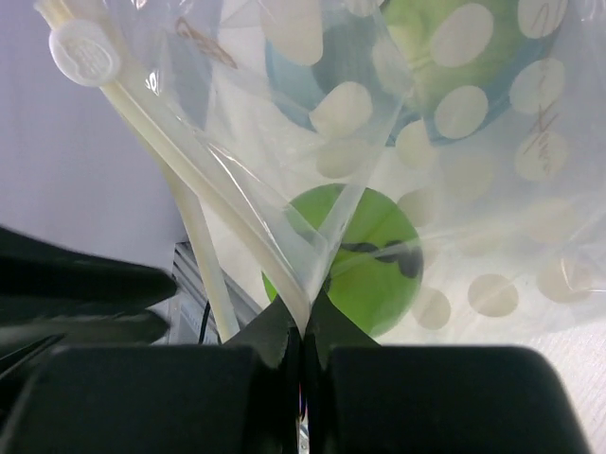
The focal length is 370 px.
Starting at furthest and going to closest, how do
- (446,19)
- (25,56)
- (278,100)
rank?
(25,56) → (278,100) → (446,19)

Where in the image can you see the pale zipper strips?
[180,165]

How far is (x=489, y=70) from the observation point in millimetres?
228

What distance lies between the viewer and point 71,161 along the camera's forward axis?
1.837 feet

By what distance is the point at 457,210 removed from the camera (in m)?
0.27

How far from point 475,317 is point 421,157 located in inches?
5.07

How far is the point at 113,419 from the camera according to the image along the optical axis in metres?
0.03

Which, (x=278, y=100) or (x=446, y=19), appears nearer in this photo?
(x=446, y=19)

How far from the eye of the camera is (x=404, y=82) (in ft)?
0.82

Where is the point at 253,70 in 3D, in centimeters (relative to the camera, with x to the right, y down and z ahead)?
(-4.1, -12.3, 28.2)

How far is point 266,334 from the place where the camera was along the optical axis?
0.08m

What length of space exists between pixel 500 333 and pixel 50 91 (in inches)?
24.09

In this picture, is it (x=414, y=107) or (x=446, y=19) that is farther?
(x=414, y=107)

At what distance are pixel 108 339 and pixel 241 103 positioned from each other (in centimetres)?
20.8

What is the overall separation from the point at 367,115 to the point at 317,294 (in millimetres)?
187

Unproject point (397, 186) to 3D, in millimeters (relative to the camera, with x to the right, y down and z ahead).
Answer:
(68, -33, 279)

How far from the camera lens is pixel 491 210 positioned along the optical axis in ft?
0.85

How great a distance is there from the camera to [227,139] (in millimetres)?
301
